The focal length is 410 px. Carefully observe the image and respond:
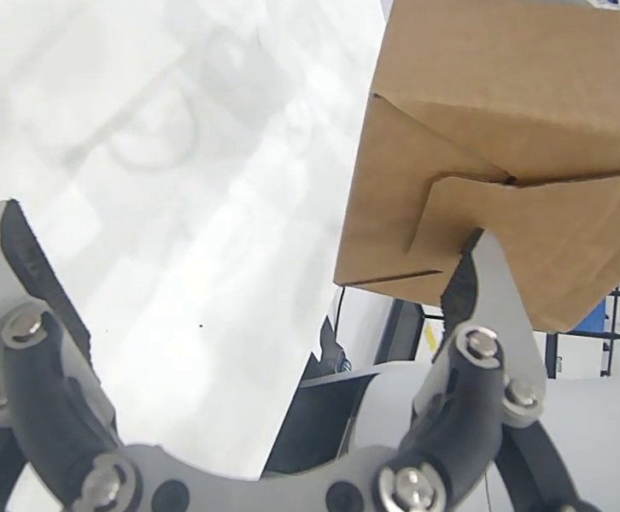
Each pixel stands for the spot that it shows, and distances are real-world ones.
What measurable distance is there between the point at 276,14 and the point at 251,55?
66mm

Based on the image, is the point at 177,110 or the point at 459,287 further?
the point at 177,110

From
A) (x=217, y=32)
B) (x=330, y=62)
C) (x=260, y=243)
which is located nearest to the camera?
(x=217, y=32)

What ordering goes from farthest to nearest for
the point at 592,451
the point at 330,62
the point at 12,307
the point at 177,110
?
the point at 330,62 > the point at 592,451 > the point at 177,110 > the point at 12,307

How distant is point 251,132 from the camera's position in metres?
0.355

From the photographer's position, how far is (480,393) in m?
0.081

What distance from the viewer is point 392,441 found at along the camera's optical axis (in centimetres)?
54.8

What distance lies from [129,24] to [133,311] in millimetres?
186

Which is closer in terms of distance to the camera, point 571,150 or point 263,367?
point 571,150

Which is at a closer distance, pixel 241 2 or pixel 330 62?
pixel 241 2

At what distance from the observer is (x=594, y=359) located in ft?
11.506

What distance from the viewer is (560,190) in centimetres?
10.6

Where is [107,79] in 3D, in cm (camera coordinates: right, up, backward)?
(-12.3, 10.7, -22.7)

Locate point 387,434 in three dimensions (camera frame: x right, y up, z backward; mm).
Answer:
(98, -229, -561)

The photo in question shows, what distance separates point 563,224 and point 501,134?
1.37 inches

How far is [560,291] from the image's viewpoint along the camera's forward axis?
138mm

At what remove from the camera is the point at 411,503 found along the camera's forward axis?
5.9 cm

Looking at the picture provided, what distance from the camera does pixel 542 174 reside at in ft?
0.343

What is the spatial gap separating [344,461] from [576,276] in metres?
0.103

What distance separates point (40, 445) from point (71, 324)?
33mm

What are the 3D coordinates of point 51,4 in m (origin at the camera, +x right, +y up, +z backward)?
(-0.140, 0.136, -0.193)

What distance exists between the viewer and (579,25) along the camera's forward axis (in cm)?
12.1

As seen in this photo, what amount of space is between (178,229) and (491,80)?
0.233 metres
